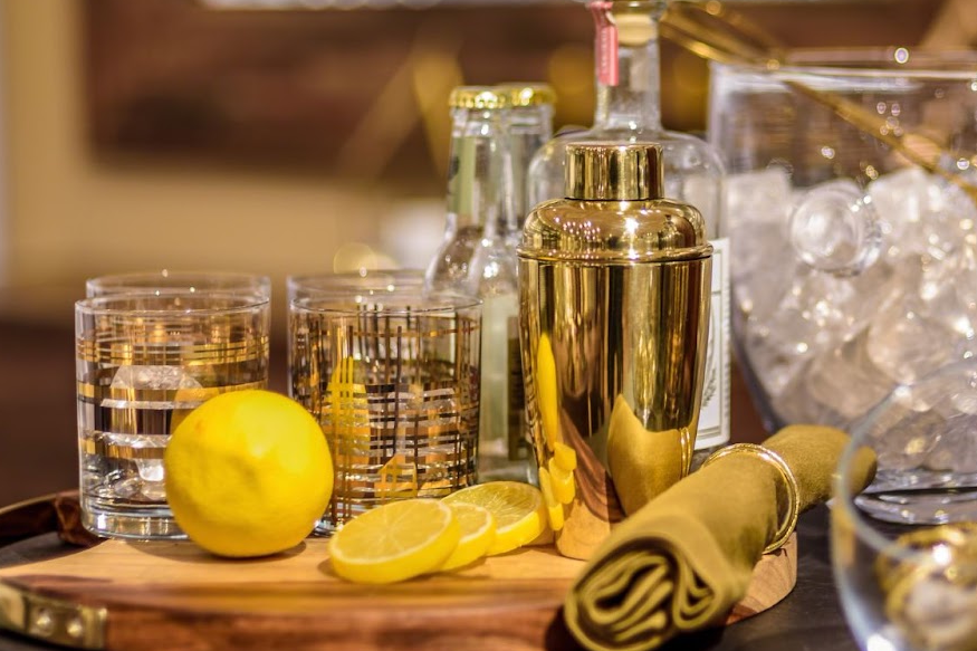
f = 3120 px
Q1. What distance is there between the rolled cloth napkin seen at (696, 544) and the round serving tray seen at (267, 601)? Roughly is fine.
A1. 0.2 meters.

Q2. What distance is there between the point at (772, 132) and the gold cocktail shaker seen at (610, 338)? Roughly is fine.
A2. 0.3 meters.

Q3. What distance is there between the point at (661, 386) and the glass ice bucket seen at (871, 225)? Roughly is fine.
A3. 0.2 meters.

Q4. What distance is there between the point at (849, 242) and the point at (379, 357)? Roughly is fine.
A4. 0.3 meters.

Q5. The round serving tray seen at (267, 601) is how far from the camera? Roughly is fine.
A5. 1.4 meters.

